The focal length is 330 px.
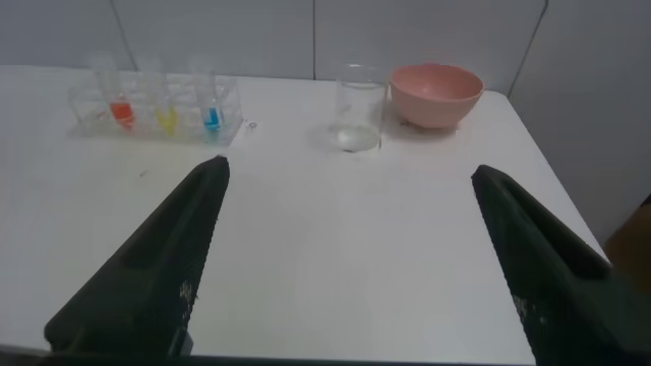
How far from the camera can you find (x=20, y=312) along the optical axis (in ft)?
1.03

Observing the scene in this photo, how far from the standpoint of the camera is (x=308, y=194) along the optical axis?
0.43m

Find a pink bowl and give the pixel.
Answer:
(437, 92)

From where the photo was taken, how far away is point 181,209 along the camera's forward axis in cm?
9.2

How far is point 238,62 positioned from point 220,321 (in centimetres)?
54.7

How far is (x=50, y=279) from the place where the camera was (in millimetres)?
341

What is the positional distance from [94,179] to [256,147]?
231mm

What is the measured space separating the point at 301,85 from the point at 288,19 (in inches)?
4.86

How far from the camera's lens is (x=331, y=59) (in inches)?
26.09

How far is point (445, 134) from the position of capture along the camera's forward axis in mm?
542

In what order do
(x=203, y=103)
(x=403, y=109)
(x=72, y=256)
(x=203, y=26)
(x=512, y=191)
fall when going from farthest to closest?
(x=203, y=26), (x=403, y=109), (x=203, y=103), (x=72, y=256), (x=512, y=191)

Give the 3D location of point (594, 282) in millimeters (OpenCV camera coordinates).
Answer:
(62, 22, 74)

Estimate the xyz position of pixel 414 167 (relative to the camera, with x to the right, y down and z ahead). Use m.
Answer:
(0.132, -0.028, 0.477)

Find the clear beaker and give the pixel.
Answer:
(358, 107)

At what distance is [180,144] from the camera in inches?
20.42

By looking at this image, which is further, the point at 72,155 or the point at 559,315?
the point at 72,155

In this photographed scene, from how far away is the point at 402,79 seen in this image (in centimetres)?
57.7

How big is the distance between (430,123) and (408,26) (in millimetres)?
215

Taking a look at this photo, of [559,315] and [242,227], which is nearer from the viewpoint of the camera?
[559,315]
